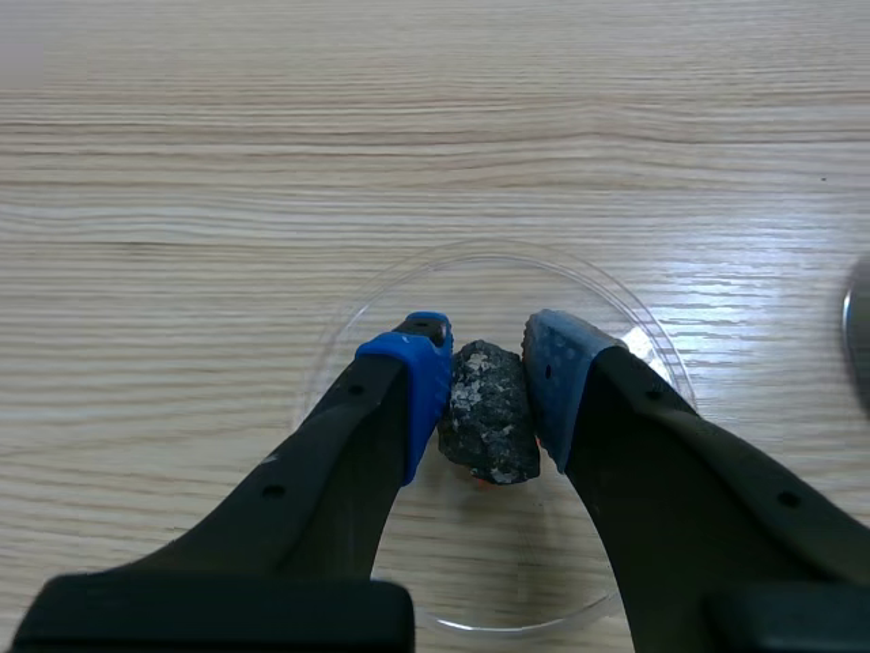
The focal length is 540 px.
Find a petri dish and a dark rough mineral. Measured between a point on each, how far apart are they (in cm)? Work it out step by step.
Petri dish: pixel (496, 563), depth ≈ 11.7 cm
Dark rough mineral: pixel (484, 429), depth ≈ 13.2 cm
Difference across the image ≈ 2.7 cm
Depth difference = 13.2 − 11.7 = 1.5 cm
Distance = √(difference across the image² + depth difference²) = √(2.7² + 1.5²) = 3.1 cm
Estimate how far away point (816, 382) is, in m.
0.126
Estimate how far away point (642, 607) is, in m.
0.095
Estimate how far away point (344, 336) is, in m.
0.140
